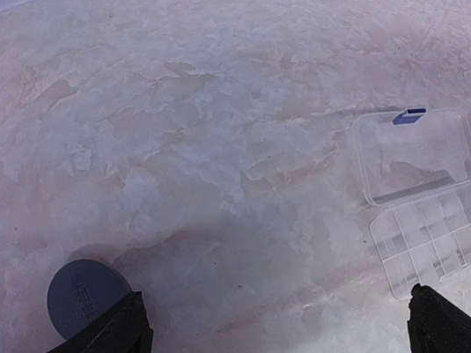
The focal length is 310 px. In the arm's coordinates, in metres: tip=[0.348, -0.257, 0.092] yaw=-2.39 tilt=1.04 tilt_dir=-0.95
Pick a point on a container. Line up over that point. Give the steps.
Container: pixel (441, 222)
Where the gripper would land: (248, 320)
Error right in the image ≈ 0.154 m
Error up in the image ≈ 0.065 m
Image right, in the arm's axes = (cos(yaw), sin(yaw)) = (cos(-2.39), sin(-2.39)) = (-0.731, -0.683)
Image up, in the arm's axes = (-sin(yaw), cos(yaw)) = (0.683, -0.731)
Move = error right × image right + error up × image up = 0.154 × (-0.731, -0.683) + 0.065 × (0.683, -0.731) = (-0.068, -0.153) m
New position = tip + move = (0.348, -0.257) + (-0.068, -0.153) = (0.280, -0.410) m
Distance to move = √((-0.068)² + (-0.153)²) = 0.167 m
Already lined up (within 0.02 m)? 0.167 ≥ 0.02, so no
